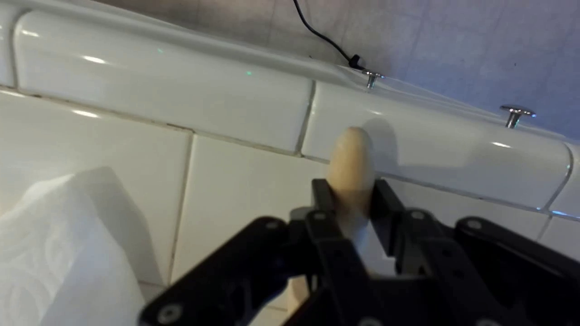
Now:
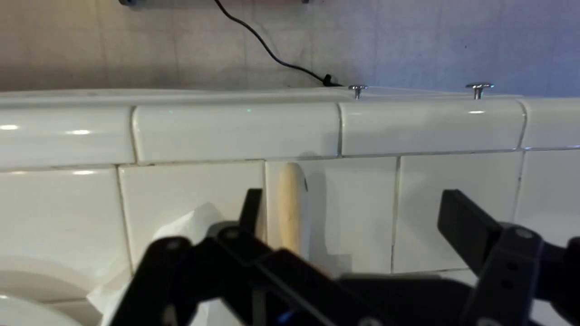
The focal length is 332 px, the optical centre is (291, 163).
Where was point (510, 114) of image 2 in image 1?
[550, 160]
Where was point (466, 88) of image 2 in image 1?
[500, 110]
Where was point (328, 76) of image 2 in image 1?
[356, 56]
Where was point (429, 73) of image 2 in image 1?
[466, 82]
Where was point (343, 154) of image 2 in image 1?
[303, 152]
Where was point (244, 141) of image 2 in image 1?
[168, 97]
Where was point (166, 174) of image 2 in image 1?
[55, 115]
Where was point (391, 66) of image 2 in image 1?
[427, 64]
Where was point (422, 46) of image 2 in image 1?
[467, 51]
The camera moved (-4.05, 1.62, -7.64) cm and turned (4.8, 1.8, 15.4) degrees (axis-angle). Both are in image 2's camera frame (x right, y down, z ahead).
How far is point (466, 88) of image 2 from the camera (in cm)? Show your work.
Same point in image 1: (500, 110)
Lens distortion: small
Without the rotation = (500, 110) rotated by (-4.8, -1.8, -15.4) degrees = (466, 88)
Disparity in x = 466 - 466 = 0 px, too small to triangulate
Depth ≈ 125.9 cm
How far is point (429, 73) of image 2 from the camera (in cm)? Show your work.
Same point in image 1: (466, 82)
Lens distortion: small
Without the rotation = (466, 82) rotated by (-4.8, -1.8, -15.4) degrees = (426, 71)
Disparity in x = 426 - 429 = -3 px, too small to triangulate
Depth ≈ 123.1 cm
